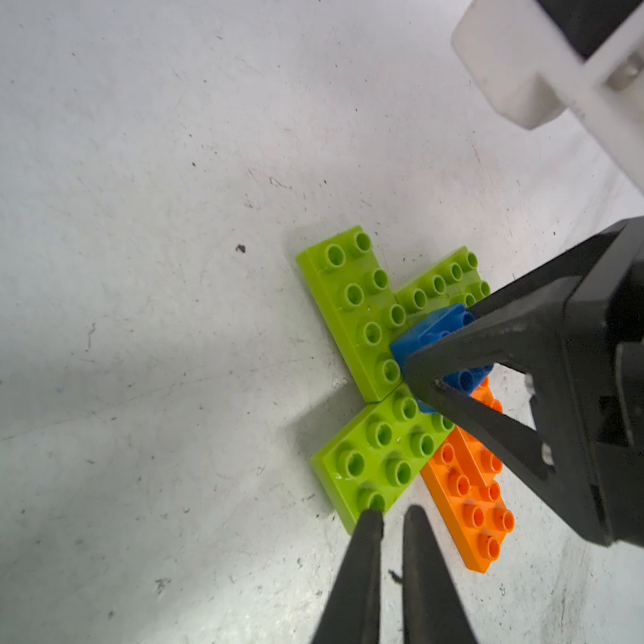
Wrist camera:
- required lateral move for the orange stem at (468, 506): right
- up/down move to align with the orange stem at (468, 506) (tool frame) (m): down 0.08
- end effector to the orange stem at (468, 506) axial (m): 0.06
